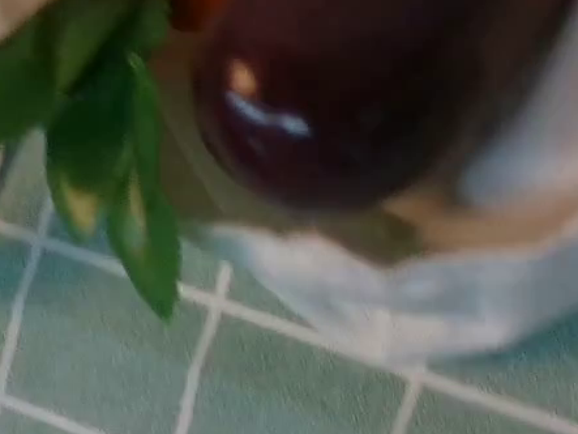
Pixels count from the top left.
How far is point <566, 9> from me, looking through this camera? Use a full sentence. Point <566, 9> lies at roughly 0.225m from the camera.
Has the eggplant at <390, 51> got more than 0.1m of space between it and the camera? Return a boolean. true
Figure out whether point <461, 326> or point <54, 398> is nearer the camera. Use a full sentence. Comparing point <54, 398> and point <461, 326>, the smaller distance from the camera belongs to point <461, 326>.
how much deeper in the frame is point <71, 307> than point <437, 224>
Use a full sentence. Compared with point <437, 224>, point <71, 307> is farther from the lens by 0.060m.
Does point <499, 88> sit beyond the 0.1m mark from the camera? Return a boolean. true
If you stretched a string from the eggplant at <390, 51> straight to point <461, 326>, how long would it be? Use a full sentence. The segment joining the eggplant at <390, 51> and point <461, 326> has a length of 0.061m.
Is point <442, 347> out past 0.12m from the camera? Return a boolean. true
